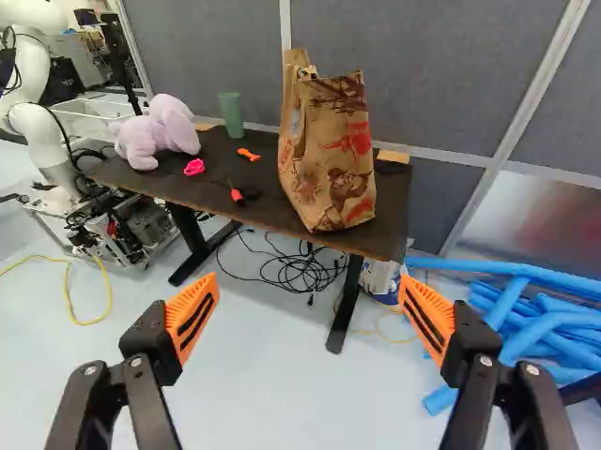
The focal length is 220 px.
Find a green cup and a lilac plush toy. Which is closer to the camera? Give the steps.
Green cup: at (228, 98), depth ≈ 92.2 cm
Lilac plush toy: at (167, 127), depth ≈ 77.7 cm
Compare the depths: 77.7 < 92.2
Answer: lilac plush toy
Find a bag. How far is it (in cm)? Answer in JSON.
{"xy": [345, 178], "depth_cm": 44.4}
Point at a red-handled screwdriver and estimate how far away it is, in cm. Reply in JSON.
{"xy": [237, 196], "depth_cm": 61.5}
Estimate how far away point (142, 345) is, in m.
0.111
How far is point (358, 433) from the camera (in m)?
0.749
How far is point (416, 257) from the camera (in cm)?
114.1
